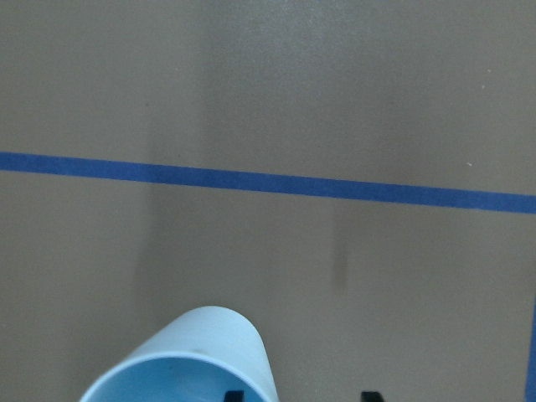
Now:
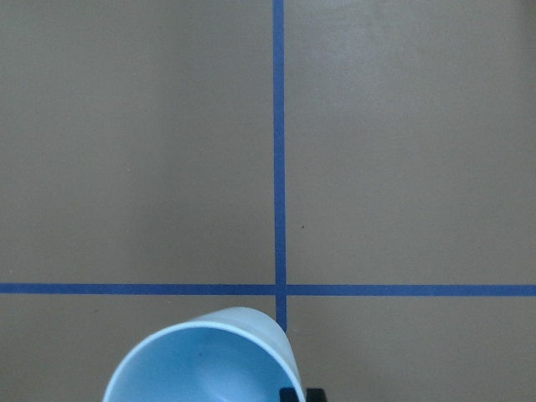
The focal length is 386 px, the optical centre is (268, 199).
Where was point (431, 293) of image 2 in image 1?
[56, 170]
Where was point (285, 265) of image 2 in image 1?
out of view
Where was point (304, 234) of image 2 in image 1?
out of view
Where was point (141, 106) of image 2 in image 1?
out of view
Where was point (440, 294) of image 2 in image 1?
[70, 172]
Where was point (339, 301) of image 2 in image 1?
out of view
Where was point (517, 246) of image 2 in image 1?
[196, 106]
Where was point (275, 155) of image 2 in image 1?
out of view
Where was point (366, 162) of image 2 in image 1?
out of view
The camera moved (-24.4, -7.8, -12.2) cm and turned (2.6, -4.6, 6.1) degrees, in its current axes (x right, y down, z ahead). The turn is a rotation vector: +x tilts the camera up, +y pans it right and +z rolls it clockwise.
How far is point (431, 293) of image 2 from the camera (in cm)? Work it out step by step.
Match in image 1: (56, 170)
Lens distortion: small
With the camera's turn undone = (56, 170) rotated by (-2.6, 4.6, -6.1) degrees = (94, 208)
Parallax in x = 94 − 431 = -337 px
Pixels from centre = 94 − 268 = -174 px
Depth = (focal length × move right − pixels from centre × move ahead) / parallax = (386 × (-24.4) − (-174) × (-12.2)) / (-337) = (-9418.4 − 2122.8) / (-337) = -11541.2 / (-337) = 34.2 cm
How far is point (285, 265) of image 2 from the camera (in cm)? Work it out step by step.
Match in image 1: out of view, so can't triangulate
Depth ≈ 35.3 cm
